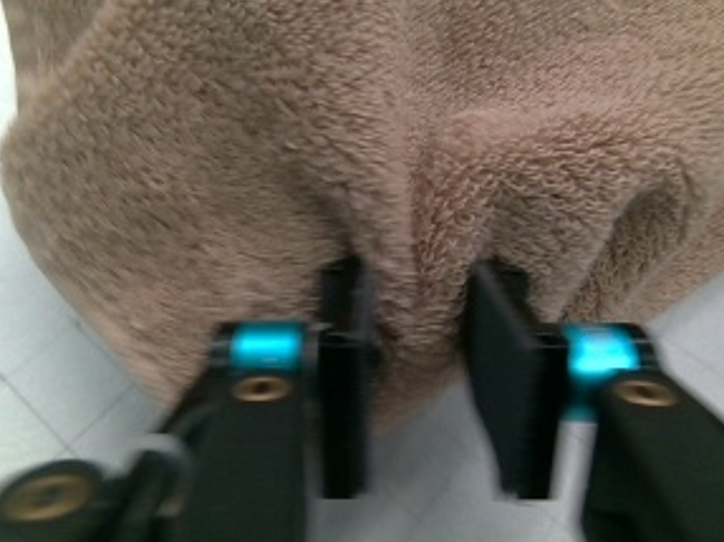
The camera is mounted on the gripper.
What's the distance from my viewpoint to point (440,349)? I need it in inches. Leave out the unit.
4.0
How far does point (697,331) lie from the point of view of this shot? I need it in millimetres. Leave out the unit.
147
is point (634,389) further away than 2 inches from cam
Yes
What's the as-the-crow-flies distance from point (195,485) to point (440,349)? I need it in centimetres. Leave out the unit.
5.6
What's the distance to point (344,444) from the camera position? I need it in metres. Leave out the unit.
0.078
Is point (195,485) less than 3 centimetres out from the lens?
No
